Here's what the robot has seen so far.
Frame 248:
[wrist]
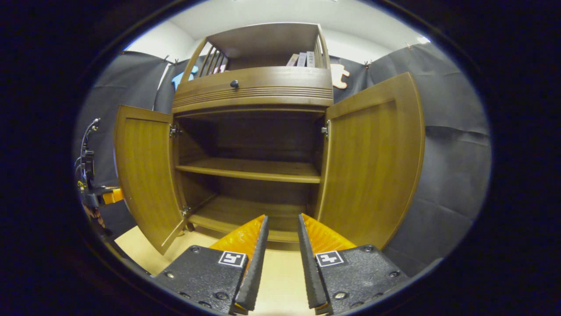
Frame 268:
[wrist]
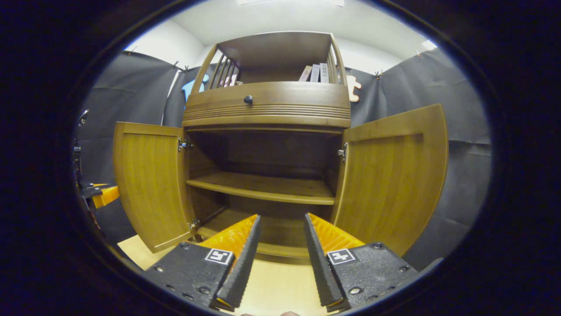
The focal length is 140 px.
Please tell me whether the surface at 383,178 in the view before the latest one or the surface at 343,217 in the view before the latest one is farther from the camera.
surface at 343,217 in the view before the latest one
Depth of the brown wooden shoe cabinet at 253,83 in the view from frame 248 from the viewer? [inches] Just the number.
13.1
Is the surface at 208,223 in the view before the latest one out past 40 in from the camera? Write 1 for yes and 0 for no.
0
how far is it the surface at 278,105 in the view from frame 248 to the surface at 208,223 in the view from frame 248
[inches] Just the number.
24.1
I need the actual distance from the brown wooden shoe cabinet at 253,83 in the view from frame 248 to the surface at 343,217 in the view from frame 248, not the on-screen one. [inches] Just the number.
17.2
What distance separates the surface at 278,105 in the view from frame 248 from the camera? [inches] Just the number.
13.4
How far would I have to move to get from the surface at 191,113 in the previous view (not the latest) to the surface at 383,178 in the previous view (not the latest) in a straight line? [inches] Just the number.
20.2
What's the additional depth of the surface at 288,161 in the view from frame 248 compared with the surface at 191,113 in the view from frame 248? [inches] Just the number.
12.0
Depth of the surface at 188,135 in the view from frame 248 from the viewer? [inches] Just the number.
17.9
